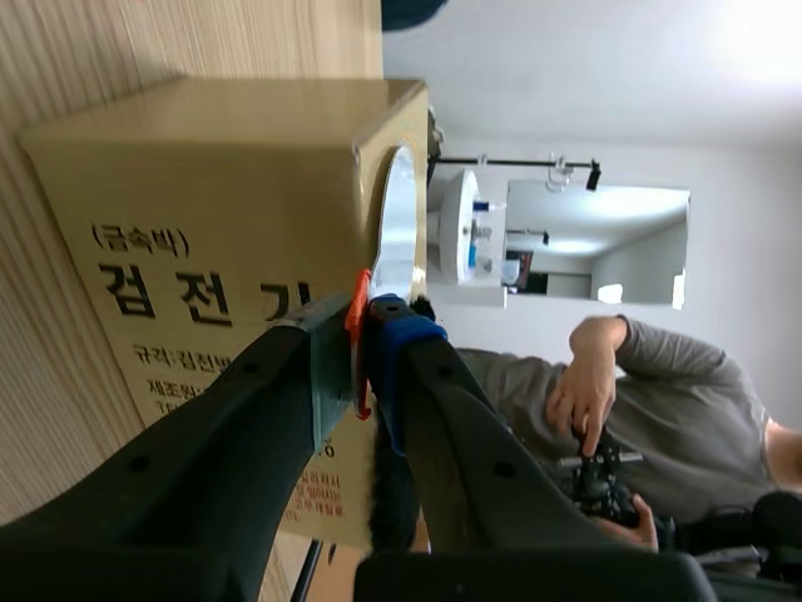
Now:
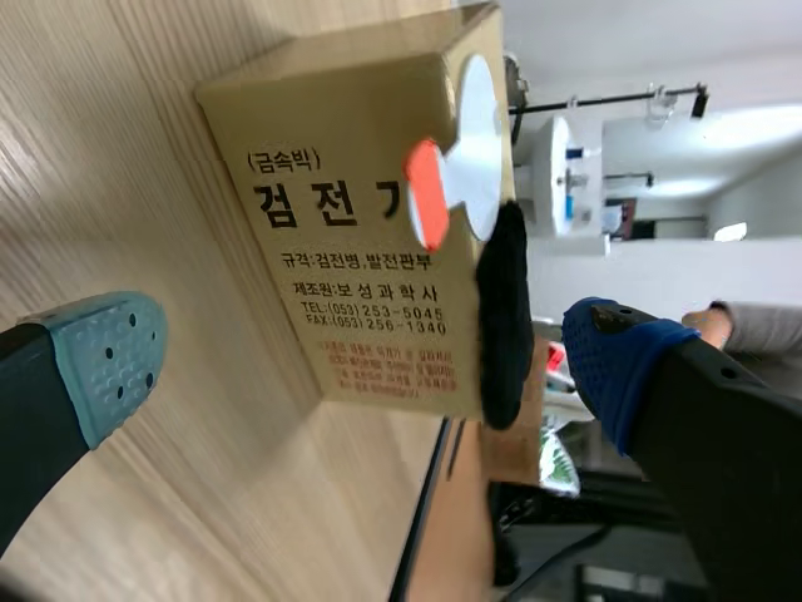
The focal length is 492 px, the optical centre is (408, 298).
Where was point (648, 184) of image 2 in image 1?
[544, 242]
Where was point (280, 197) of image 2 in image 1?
[133, 281]
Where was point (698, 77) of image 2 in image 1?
[593, 153]
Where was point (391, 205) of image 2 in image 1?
[277, 311]
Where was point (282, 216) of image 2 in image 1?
[136, 303]
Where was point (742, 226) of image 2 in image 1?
[619, 287]
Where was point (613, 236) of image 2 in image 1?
[510, 287]
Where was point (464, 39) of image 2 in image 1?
[385, 127]
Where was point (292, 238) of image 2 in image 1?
[148, 330]
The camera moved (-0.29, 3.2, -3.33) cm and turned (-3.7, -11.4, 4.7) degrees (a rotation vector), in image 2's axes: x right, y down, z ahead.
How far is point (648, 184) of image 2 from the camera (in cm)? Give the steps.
In image 1: (544, 242)
Lens distortion: small
Corrected for the turn = (544, 242) rotated by (3.7, 11.4, -4.7) degrees = (652, 187)
Disparity in x = 652 − 648 = 4 px, too small to triangulate
Estimated depth ≈ 279.8 cm
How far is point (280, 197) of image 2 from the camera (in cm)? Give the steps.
In image 1: (133, 281)
Lens distortion: small
Corrected for the turn = (133, 281) rotated by (3.7, 11.4, -4.7) degrees = (248, 269)
Disparity in y = 269 − 197 = 72 px
Pixels from centre = 269 − 298 = -29 px
Depth = (focal length × move down − pixels from centre × move ahead) ÷ disparity = (492 × 3.2 − (-29) × (-3.33)) ÷ 72 = (1574.4 − 96.57) ÷ 72 = 1477.83 ÷ 72 = 20.5 cm
